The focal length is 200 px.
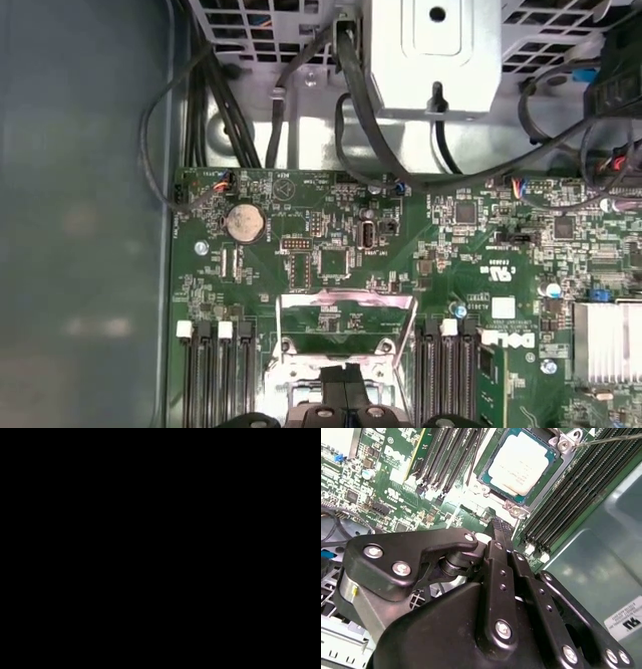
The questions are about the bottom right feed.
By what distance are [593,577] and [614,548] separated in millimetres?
28

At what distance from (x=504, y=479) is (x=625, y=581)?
125 millimetres

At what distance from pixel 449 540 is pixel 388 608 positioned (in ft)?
0.149

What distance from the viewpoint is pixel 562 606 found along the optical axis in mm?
104

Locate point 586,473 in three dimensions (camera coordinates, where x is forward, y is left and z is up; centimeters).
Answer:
(18.1, -9.7, 6.8)

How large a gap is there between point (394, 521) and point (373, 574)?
172 millimetres

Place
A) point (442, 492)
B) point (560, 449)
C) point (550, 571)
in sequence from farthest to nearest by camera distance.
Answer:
point (550, 571), point (442, 492), point (560, 449)

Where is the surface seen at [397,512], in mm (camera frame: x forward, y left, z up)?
(215, 91, 38)

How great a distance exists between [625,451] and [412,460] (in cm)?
17.9

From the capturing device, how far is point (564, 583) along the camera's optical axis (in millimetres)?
192

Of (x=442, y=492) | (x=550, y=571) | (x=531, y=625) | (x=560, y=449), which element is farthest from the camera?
(x=550, y=571)

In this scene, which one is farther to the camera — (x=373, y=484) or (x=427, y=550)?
(x=373, y=484)

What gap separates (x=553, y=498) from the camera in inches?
7.68

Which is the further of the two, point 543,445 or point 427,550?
point 543,445

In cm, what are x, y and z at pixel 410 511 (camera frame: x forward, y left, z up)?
(21.3, 7.5, 3.9)

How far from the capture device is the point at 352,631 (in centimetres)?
19.9

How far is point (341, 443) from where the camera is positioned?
0.570 feet

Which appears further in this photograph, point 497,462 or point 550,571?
point 550,571

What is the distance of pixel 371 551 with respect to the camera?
70mm

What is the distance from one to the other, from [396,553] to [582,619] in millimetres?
90

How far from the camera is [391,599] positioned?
69 millimetres

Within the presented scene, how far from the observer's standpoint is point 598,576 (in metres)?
0.160

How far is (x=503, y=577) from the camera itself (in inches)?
3.54
